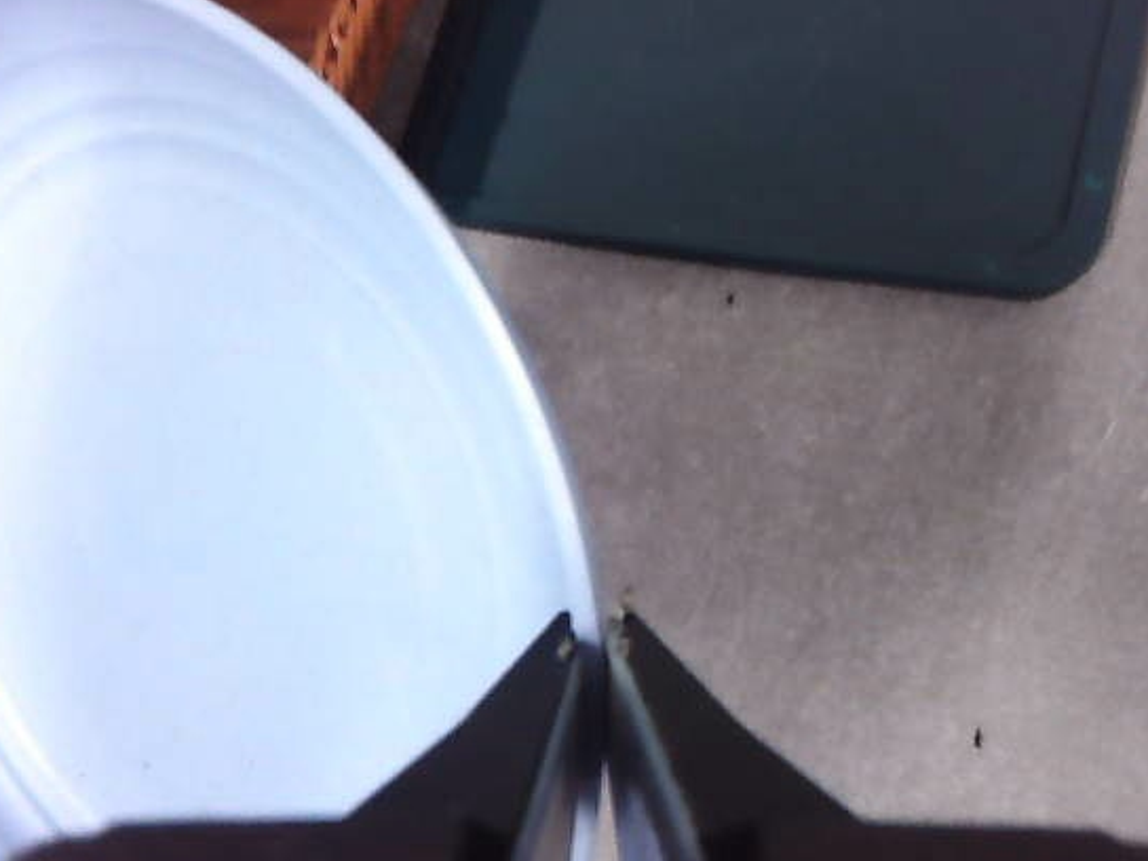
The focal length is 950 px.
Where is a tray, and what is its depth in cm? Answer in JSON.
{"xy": [790, 108], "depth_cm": 35.0}
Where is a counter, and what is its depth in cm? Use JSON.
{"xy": [916, 562], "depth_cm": 30.2}
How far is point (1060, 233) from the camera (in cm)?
30.8
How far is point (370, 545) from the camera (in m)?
0.17
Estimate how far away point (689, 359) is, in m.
0.34
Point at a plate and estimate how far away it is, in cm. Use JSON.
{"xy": [180, 435], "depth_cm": 17.7}
